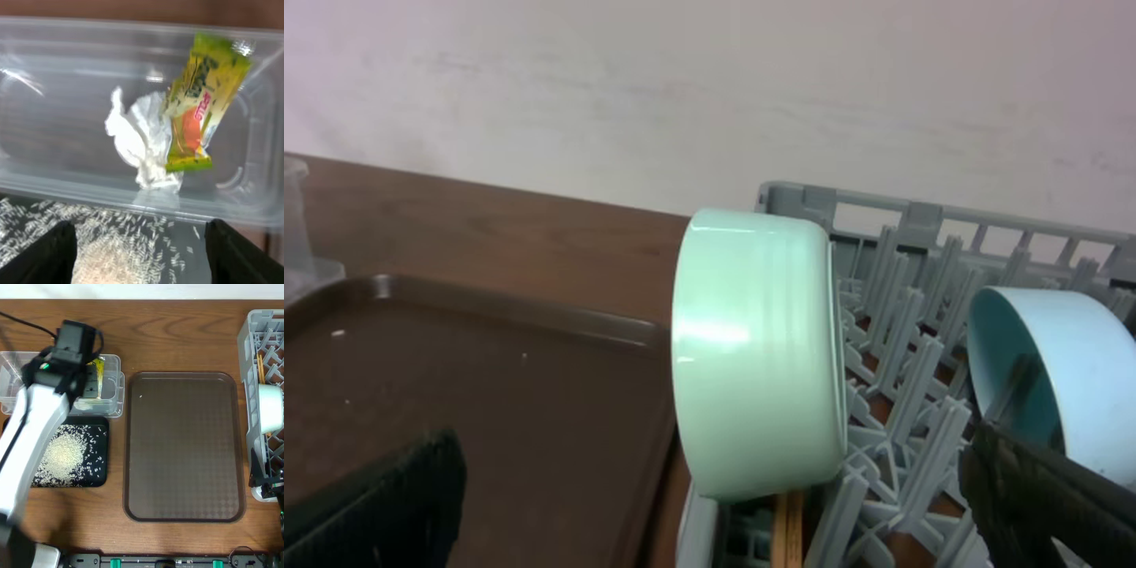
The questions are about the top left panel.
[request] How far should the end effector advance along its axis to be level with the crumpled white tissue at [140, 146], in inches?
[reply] 5.4 in.
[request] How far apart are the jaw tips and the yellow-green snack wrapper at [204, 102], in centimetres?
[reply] 15.3 cm.
